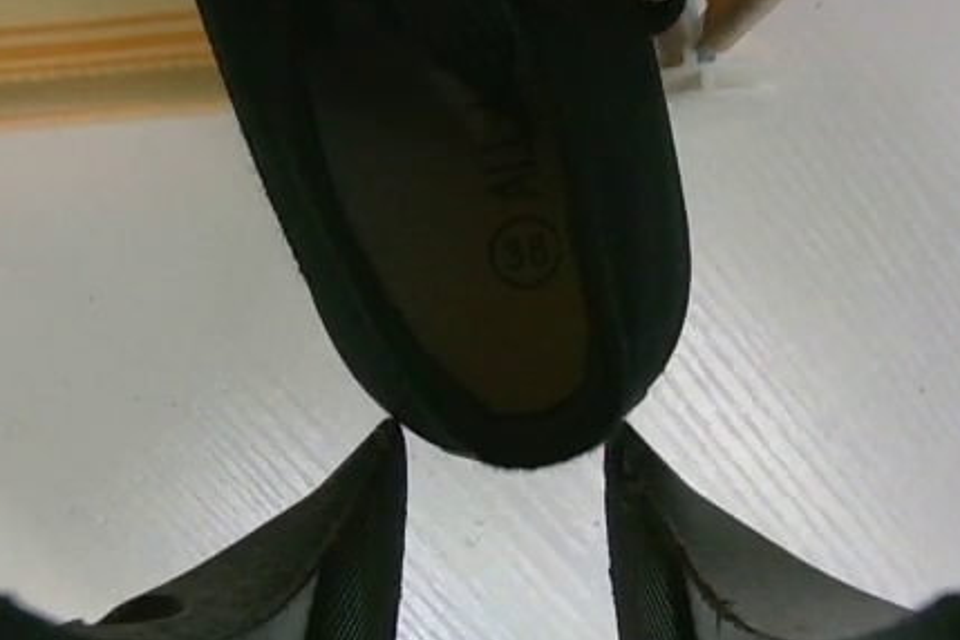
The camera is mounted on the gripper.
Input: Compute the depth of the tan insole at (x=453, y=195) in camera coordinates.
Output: 0.128 metres
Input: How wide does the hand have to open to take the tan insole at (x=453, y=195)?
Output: 0.031 metres
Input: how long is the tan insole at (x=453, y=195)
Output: 0.060 metres
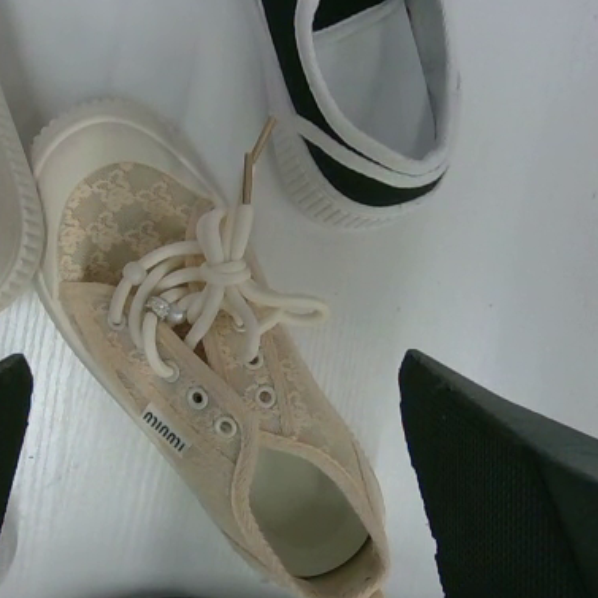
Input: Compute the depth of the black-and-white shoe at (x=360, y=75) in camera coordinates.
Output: 0.294 metres
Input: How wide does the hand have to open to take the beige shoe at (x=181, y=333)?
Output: 0.087 metres
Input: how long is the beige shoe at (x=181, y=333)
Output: 0.221 metres
